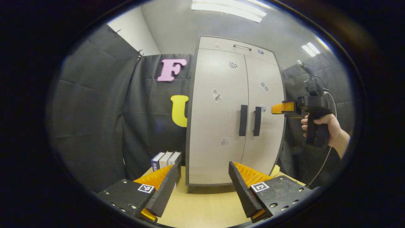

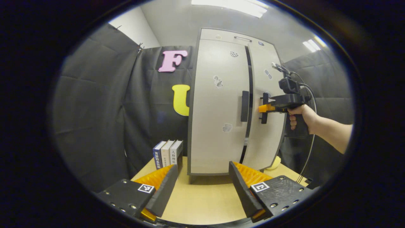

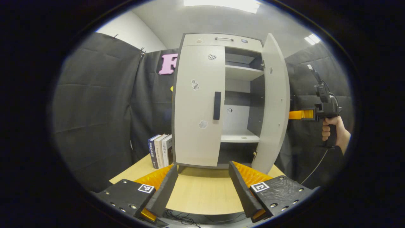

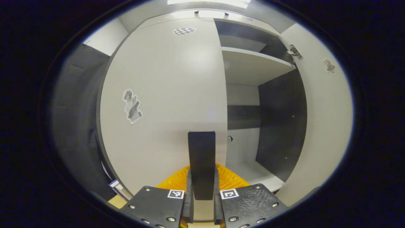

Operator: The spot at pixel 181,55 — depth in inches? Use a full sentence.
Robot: The camera's distance to the spot at pixel 181,55 comes out to 5.4 inches.
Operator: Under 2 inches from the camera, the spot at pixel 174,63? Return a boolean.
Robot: False
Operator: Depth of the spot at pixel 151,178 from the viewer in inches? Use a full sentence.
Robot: The distance between the lens and the spot at pixel 151,178 is 5.6 inches.
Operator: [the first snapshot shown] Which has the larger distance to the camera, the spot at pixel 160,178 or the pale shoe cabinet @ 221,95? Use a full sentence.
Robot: When the spot at pixel 160,178 and the pale shoe cabinet @ 221,95 are compared by camera distance, the farther is the pale shoe cabinet @ 221,95.
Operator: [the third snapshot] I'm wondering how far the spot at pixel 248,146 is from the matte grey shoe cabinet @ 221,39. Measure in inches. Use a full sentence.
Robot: The straight-line distance between the matte grey shoe cabinet @ 221,39 and the spot at pixel 248,146 is 35.6 inches.
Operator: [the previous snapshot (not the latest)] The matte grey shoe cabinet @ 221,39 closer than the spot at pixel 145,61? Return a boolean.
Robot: True
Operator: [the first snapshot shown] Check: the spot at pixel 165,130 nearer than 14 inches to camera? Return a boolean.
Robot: False
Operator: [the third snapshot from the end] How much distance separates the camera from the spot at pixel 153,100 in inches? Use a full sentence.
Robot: From the lens, the spot at pixel 153,100 is about 34.4 inches away.
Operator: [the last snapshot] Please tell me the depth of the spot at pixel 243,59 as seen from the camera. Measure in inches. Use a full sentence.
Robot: Looking through the camera, the spot at pixel 243,59 is about 8.1 inches away.
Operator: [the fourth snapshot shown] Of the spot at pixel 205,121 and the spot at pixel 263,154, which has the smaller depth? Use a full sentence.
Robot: Measured from the camera, the closer of the spot at pixel 205,121 and the spot at pixel 263,154 is the spot at pixel 205,121.
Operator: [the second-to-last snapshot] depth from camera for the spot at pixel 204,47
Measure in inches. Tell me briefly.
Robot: The depth of the spot at pixel 204,47 is 18.2 inches.
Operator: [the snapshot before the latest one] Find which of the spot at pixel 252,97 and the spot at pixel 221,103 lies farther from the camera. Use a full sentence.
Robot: In terms of distance to the camera, between the spot at pixel 252,97 and the spot at pixel 221,103 the larger belongs to the spot at pixel 252,97.
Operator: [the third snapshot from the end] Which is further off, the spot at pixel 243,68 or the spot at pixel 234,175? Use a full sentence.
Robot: Of the two, the spot at pixel 243,68 and the spot at pixel 234,175, the farther is the spot at pixel 243,68.
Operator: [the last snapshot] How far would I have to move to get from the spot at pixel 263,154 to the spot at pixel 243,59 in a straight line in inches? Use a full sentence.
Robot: Between the spot at pixel 263,154 and the spot at pixel 243,59, the distance is 17.8 inches.
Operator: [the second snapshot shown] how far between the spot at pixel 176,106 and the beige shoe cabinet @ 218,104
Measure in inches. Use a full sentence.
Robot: The straight-line distance between the spot at pixel 176,106 and the beige shoe cabinet @ 218,104 is 21.4 inches.
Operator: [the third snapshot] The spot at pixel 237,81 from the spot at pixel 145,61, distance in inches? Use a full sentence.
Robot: The distance from the spot at pixel 237,81 to the spot at pixel 145,61 is 45.2 inches.
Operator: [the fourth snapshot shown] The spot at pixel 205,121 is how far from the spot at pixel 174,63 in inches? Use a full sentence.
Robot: The segment joining the spot at pixel 174,63 and the spot at pixel 205,121 has a length of 4.5 inches.
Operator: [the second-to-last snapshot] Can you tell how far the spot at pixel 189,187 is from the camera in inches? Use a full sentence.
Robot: From where the picture was taken, the spot at pixel 189,187 is about 18.4 inches away.
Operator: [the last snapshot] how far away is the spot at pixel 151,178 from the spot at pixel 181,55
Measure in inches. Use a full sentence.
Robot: The estimated distance from the spot at pixel 151,178 to the spot at pixel 181,55 is 10.2 inches.
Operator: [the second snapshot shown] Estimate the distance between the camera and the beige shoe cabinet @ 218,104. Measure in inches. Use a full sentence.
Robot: From the lens, the beige shoe cabinet @ 218,104 is about 16.9 inches away.
